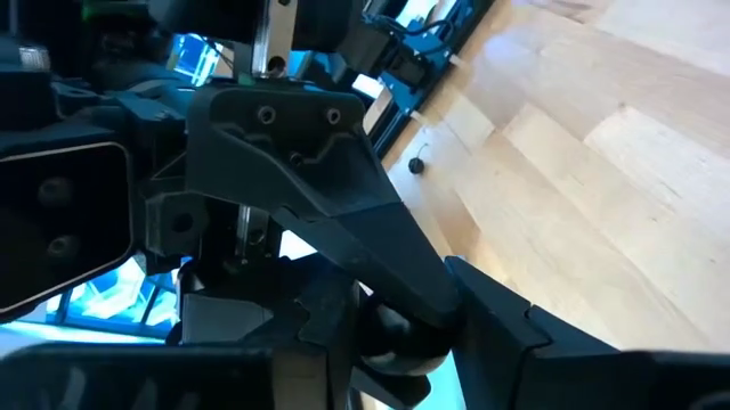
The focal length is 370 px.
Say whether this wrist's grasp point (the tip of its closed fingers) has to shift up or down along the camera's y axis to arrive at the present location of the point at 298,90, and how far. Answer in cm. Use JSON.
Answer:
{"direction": "up", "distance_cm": 5.6}

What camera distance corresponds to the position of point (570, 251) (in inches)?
13.42

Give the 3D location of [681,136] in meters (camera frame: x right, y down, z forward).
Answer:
(0.252, -0.059, 0.294)

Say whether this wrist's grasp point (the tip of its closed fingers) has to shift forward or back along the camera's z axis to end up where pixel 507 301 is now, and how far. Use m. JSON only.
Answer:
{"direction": "back", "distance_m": 0.034}

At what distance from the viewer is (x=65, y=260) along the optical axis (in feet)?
0.36

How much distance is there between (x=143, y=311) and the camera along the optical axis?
152.33 inches

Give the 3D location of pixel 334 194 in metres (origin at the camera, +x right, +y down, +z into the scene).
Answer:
(-0.010, -0.004, 0.107)

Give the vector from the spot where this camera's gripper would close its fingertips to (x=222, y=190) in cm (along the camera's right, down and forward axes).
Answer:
(-5.4, -2.5, 0.1)

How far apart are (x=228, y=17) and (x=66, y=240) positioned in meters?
0.08

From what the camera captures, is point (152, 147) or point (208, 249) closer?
point (152, 147)

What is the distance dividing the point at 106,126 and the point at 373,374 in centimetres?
10.8

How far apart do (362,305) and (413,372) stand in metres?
0.02

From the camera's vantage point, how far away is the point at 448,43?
585 mm

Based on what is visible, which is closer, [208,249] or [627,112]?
[208,249]

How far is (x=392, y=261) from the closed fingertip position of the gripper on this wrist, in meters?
0.02

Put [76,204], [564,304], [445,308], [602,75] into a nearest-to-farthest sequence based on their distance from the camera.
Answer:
[445,308], [76,204], [564,304], [602,75]

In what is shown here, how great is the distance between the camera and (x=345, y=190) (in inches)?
4.31

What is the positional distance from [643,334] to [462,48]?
47.7 centimetres

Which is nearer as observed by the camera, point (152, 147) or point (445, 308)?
point (445, 308)

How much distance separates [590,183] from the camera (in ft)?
1.13

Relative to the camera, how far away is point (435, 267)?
3.74 inches

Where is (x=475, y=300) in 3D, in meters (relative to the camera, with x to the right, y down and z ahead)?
(0.022, 0.019, 0.078)

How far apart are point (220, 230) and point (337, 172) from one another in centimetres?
5.7

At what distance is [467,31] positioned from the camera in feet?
1.88

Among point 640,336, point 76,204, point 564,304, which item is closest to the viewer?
point 76,204

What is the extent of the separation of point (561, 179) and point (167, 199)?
36.3 cm

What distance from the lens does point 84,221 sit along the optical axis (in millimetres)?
111
